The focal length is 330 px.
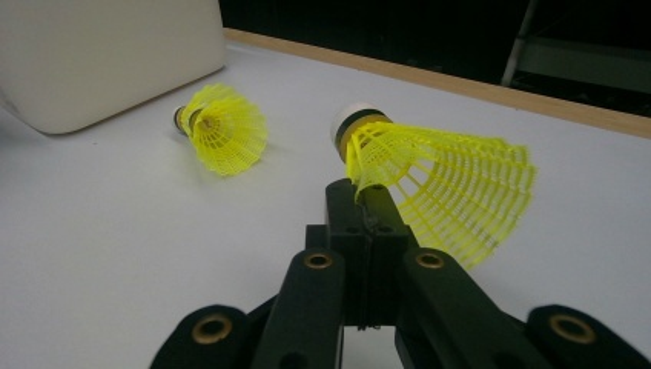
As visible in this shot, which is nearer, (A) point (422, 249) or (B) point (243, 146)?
(A) point (422, 249)

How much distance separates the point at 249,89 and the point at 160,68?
102 millimetres

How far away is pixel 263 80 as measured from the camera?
430 millimetres

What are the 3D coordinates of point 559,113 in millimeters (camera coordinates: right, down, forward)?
(272, -83, 384)

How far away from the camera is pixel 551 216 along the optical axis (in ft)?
0.779

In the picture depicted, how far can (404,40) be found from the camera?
155.0 centimetres

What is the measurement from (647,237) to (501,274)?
111 mm

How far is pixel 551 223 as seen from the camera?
9.15 inches

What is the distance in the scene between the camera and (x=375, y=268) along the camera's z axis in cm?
8.1

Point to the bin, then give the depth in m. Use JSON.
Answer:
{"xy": [108, 53], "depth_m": 0.330}

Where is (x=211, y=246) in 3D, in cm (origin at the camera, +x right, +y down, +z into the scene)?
(-7.6, 4.2, 22.4)

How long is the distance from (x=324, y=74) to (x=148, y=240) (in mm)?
304

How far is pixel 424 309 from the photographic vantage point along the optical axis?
62mm

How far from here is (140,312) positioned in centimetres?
18.9

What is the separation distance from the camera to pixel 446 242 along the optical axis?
158 millimetres

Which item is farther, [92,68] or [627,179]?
[92,68]

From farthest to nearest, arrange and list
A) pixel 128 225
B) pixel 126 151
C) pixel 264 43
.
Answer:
pixel 264 43
pixel 126 151
pixel 128 225

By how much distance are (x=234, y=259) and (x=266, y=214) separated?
43mm
